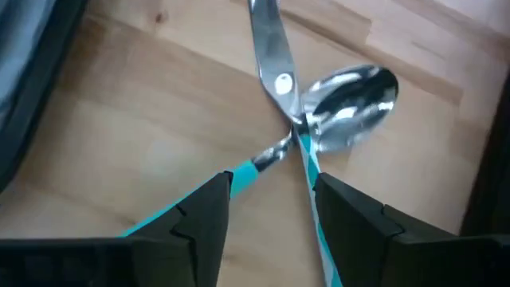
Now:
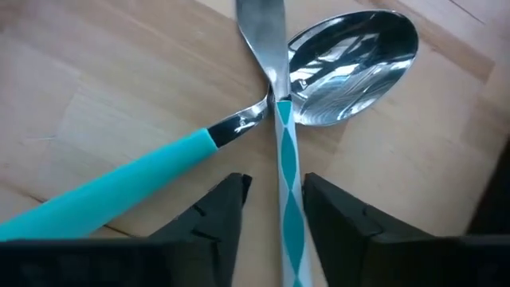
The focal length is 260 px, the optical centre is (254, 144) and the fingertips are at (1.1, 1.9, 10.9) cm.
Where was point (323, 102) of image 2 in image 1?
[333, 135]
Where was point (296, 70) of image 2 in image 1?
[310, 113]
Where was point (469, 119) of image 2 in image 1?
[451, 135]
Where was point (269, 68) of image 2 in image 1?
[291, 113]
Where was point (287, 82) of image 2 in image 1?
[305, 122]
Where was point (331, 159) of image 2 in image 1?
[344, 175]
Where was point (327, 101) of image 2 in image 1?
[336, 134]
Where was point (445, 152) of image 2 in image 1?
[435, 162]
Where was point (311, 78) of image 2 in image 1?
[322, 118]
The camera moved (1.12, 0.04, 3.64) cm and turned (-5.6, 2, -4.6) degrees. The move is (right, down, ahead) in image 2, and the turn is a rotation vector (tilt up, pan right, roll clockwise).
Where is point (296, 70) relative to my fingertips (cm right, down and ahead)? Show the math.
Match in image 1: (310, 113)
Lens distortion: small
With the camera's turn undone = (310, 113) rotated by (5.6, -2, 4.6) degrees = (305, 91)
Disparity in y = 91 - 70 = 21 px
Pixels from centre = 91 - 144 = -53 px
Depth = (focal length × move down - pixels from centre × move ahead) / disparity = (260 × 0.04 - (-53) × 3.64) / 21 = (10.4 - (-192.92)) / 21 = 203.32 / 21 = 9.7 cm
Right of the camera = (x - centre x) × depth / focal length = (296 - 254) × 9.7 / 260 = 1.6 cm
Down from the camera = (y - centre y) × depth / focal length = (70 - 144) × 9.7 / 260 = -2.8 cm
From the fingertips = (right, down, depth) - fingertips = (1.6, -2.8, 9.7) - (1.1, 1.9, 10.9) = (0.5, -4.7, -1.2) cm
Would closing now pinch that exact spot? no
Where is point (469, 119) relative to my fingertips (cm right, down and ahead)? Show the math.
Match in image 1: (451, 135)
Lens distortion: small
With the camera's turn undone = (451, 135) rotated by (5.6, -2, 4.6) degrees = (439, 125)
Disparity in x = 439 - 469 = -30 px
Pixels from centre = 439 - 254 = 185 px
Depth = (focal length × move right - pixels from centre × move ahead) / disparity = (260 × 1.12 - 185 × 3.64) / (-30) = (291.2 - 673.4) / (-30) = -382.2 / (-30) = 12.7 cm
Right of the camera ≈ 10.7 cm
Down from the camera ≈ -1.3 cm
From the fingertips = (right, down, depth) - fingertips = (10.7, -1.3, 12.7) - (1.1, 1.9, 10.9) = (9.6, -3.2, 1.8) cm
Would closing now pinch that exact spot? no
